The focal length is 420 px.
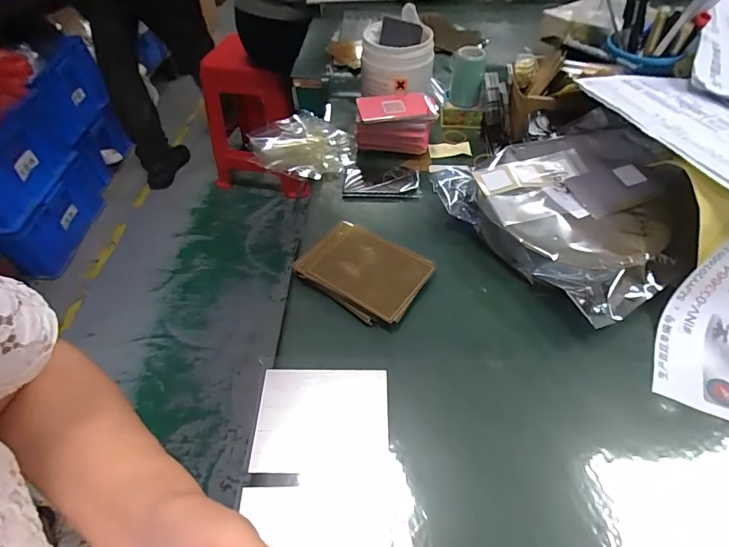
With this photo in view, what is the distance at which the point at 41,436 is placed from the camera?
27.3cm

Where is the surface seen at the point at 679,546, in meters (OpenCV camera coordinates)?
(0.208, 0.180, 0.274)

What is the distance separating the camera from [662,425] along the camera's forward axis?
1.021ft

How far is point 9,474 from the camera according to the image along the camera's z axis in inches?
9.19

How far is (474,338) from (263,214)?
1.373 m

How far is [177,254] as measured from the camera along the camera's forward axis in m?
1.460

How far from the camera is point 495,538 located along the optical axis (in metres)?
0.297

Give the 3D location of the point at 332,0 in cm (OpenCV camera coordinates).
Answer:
(-6.4, -53.7, 81.9)

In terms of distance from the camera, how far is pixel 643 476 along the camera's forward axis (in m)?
0.298

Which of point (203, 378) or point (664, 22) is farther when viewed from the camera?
point (203, 378)

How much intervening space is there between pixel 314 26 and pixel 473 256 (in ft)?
2.069

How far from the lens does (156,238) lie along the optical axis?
59.62 inches

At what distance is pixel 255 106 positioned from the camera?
4.914 feet

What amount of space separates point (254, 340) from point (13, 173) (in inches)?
33.73

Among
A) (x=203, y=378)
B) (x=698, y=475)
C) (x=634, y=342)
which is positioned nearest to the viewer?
(x=698, y=475)

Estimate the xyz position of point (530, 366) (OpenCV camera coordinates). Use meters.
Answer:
(0.138, 0.077, 0.345)

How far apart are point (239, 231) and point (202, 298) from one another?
0.341 m

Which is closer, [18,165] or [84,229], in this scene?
[18,165]

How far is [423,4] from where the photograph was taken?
788mm

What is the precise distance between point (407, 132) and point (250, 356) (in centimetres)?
90.1

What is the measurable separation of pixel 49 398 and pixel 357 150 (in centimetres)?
41.0

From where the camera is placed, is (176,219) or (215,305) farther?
(176,219)

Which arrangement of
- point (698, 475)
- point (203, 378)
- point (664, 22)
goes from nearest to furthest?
1. point (698, 475)
2. point (664, 22)
3. point (203, 378)
